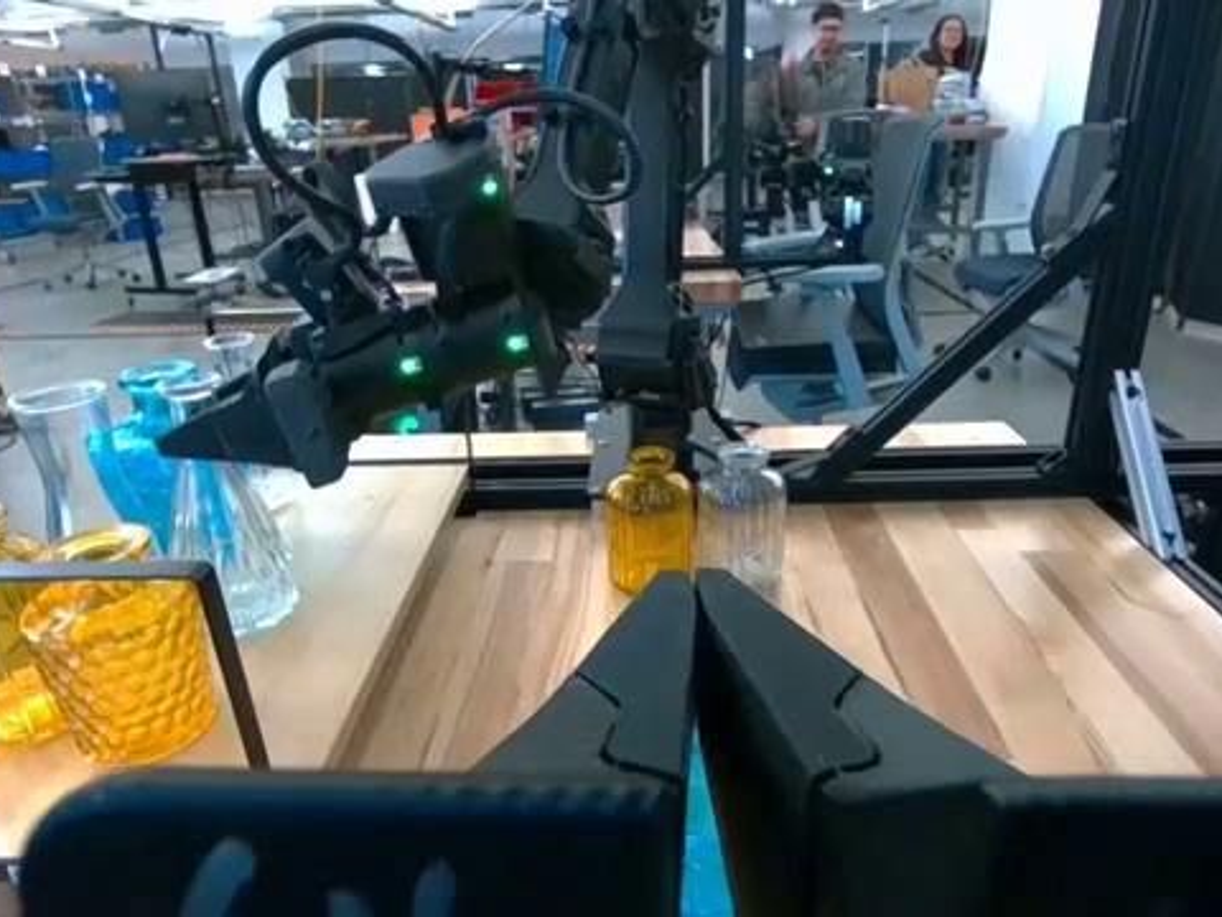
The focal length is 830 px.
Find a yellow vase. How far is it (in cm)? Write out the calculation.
Location: (650, 492)
Endpoints: (607, 519), (691, 519)
Span in the image = 691 − 607 = 84 px
Real span ≈ 5.8 cm
Depth = focal length × real span / span in the image = 830 × 5.8 / 84 = 57.3 cm
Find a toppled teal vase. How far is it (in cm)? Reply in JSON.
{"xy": [136, 469], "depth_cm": 47.7}
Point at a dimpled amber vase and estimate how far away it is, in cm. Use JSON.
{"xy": [113, 632], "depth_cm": 36.4}
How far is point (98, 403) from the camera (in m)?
0.454
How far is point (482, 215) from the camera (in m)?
0.407
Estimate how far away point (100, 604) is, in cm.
36.2
